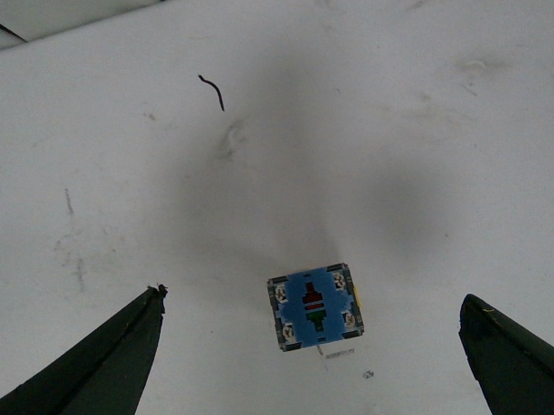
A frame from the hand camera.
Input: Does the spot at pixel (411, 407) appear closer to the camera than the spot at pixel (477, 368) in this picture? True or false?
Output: false
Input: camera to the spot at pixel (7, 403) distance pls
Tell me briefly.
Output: It's 5.9 cm away.
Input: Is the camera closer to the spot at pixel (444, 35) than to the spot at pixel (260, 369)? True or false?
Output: false
